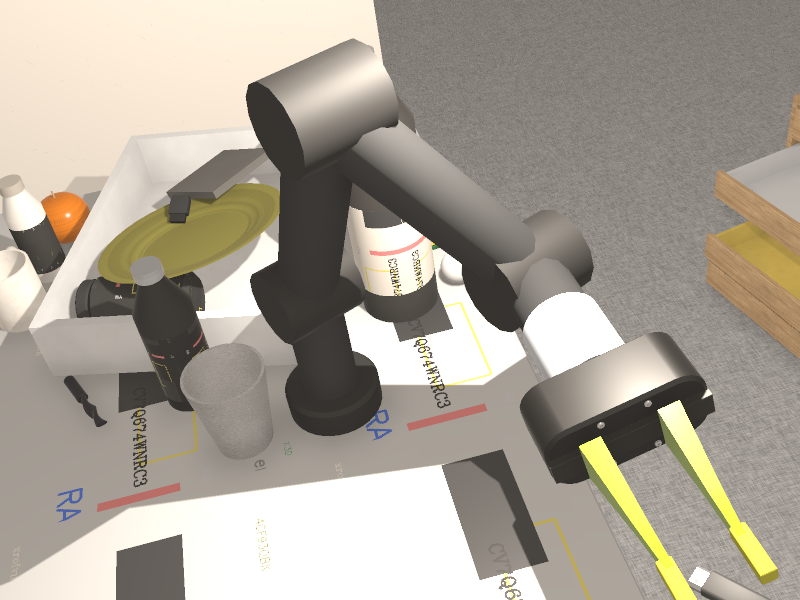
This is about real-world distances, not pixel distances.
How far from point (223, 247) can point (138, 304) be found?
0.595 ft

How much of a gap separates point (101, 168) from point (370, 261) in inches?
33.11

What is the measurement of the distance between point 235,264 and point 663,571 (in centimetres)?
75.4

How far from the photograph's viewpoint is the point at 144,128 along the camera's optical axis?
1.631 meters

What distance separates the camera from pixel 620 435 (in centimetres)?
62.3

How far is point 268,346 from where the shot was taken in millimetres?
1015

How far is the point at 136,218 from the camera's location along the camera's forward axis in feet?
4.233

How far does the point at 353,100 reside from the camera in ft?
2.074

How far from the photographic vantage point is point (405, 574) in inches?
31.97

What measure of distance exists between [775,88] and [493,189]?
3.190ft

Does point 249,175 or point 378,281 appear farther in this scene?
point 249,175

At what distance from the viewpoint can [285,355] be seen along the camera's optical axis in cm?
102.3

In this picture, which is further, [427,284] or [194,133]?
[194,133]

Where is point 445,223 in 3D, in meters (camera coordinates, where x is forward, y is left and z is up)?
(0.702, -0.034, 0.057)

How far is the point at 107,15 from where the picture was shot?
149.8 centimetres

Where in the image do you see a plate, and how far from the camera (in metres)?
[195, 236], 1.131 metres

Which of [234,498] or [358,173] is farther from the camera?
[234,498]

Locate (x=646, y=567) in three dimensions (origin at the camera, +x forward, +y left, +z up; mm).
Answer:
(1696, -447, -485)
